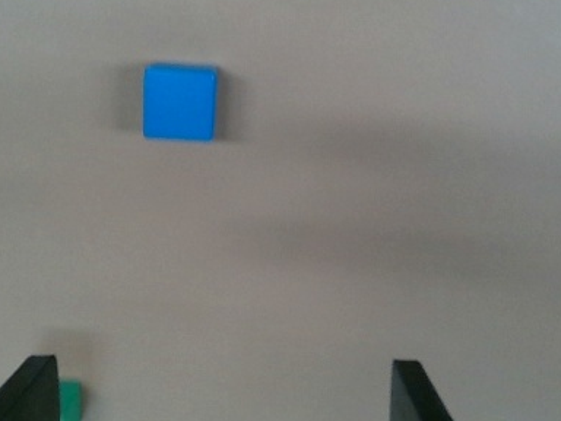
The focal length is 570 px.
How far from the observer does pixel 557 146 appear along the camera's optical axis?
47.4 cm

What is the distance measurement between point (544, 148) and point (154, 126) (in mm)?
320

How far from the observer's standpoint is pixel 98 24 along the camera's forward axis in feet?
1.348

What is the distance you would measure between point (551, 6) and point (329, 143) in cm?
20.3

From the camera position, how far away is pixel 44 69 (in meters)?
0.419

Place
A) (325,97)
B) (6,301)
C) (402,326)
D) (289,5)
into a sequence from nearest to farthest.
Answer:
(289,5)
(325,97)
(6,301)
(402,326)

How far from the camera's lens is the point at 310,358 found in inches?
20.76

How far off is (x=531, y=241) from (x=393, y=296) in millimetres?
129

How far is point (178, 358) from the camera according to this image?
0.517 metres

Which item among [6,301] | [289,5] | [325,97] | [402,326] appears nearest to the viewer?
[289,5]

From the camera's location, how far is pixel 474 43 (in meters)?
0.438

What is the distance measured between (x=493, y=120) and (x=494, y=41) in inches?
2.50

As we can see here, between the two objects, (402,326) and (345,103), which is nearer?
(345,103)

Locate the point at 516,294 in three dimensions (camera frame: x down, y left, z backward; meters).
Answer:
(0.075, -0.213, -0.521)

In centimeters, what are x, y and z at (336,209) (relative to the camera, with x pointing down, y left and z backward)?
(-0.1, -4.7, -47.8)

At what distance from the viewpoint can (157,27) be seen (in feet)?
1.361

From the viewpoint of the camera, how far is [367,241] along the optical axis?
19.31 inches

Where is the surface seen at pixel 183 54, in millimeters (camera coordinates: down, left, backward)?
(-119, 74, -424)

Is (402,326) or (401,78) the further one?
(402,326)

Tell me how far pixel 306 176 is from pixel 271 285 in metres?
0.103

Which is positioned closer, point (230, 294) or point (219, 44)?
point (219, 44)

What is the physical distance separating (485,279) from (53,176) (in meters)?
0.381

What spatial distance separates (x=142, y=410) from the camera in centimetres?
53.3
